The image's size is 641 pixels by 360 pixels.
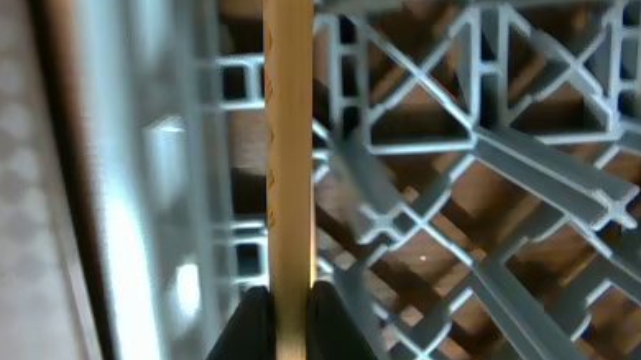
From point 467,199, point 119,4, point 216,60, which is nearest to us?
point 119,4

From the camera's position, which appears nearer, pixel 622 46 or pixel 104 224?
pixel 622 46

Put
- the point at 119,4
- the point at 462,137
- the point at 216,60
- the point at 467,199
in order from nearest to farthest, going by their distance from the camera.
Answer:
the point at 119,4
the point at 216,60
the point at 462,137
the point at 467,199

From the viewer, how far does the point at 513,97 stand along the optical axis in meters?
0.197

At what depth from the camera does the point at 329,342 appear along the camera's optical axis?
0.072 metres

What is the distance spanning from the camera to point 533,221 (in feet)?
0.685

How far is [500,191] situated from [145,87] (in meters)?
0.155

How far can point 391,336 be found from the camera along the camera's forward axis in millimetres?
223

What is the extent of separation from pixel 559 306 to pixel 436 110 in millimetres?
95

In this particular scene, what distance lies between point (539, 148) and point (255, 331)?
118 millimetres

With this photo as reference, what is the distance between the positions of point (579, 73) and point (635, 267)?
0.076 m

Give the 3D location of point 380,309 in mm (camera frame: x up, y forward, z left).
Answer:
(-50, 214, -23)

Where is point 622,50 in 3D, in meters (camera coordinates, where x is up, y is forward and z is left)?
(0.046, 0.193, -0.106)

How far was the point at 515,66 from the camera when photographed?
0.641 feet

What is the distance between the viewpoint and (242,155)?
206mm

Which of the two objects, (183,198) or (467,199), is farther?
(467,199)

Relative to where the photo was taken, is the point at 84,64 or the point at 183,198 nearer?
the point at 183,198

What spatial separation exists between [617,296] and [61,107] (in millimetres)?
239

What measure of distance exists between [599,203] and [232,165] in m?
0.125

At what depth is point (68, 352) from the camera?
8.88 inches

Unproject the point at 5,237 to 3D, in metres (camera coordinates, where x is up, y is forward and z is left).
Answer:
(-0.024, 0.210, 0.129)

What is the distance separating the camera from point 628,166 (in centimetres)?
21.9

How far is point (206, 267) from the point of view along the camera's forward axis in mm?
161
